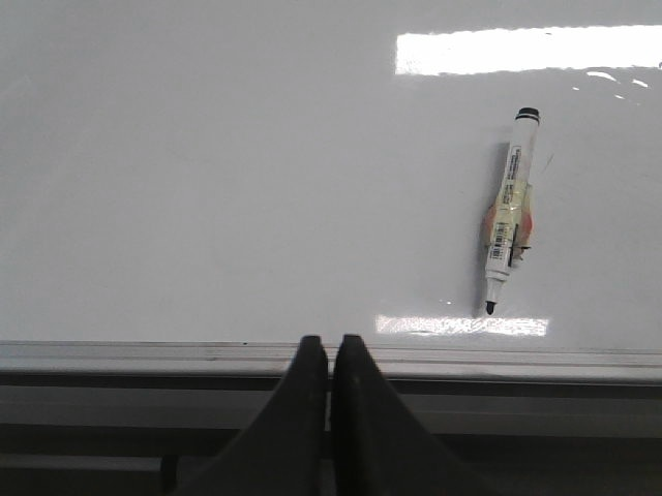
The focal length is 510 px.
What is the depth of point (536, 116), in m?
0.336
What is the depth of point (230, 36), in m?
0.384
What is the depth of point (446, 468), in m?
0.067
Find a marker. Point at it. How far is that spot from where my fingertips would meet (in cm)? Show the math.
Where the fingertips would meet: pixel (329, 372), depth ~ 11.6 cm
Marker: pixel (509, 216), depth ~ 32.0 cm
Ahead = object depth - fingertip depth = 32.0 - 11.6 = 20.4 cm
Right of the fingertips ~ 11.2 cm
Down from the fingertips ~ -4.0 cm
Distance = sqrt(ahead**2 + right**2 + down**2) = sqrt(20.4**2 + 11.2**2 + (-4.0)**2) = 23.6 cm
